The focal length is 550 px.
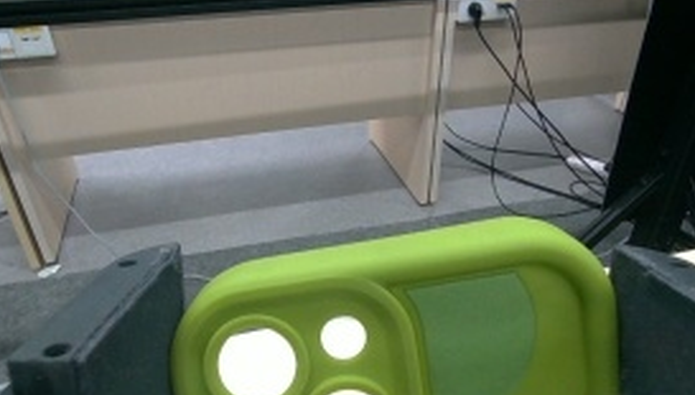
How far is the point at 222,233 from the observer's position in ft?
5.699

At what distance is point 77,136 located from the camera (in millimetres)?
1441

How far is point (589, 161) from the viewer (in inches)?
79.54

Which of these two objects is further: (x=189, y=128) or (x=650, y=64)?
(x=189, y=128)

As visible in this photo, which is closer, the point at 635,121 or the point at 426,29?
the point at 635,121

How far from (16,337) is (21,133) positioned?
0.509 metres

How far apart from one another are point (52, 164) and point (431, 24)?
1199mm

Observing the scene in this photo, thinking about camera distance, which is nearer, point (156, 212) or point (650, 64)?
point (650, 64)

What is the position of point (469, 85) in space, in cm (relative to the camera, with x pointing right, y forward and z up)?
(36.9, 169.6, 33.6)

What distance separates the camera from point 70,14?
0.865 meters

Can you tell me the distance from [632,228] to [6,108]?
1.653 m

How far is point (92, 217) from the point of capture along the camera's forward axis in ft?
5.960

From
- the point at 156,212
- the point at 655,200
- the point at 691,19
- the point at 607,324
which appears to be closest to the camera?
the point at 607,324

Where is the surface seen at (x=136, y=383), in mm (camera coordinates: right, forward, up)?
(-30, 76, -26)

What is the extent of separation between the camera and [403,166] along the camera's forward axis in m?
1.964

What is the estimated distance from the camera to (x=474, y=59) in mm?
1652

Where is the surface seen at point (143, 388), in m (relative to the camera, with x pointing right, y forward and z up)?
(-0.030, 0.079, -0.028)

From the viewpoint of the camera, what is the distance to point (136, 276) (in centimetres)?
8.2

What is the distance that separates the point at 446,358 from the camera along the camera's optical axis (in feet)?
0.290

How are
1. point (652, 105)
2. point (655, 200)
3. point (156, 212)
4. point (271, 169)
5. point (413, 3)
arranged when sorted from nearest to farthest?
point (652, 105)
point (655, 200)
point (413, 3)
point (156, 212)
point (271, 169)

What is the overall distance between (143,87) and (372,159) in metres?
0.964

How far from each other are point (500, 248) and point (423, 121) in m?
1.678

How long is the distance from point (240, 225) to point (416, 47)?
76.4cm
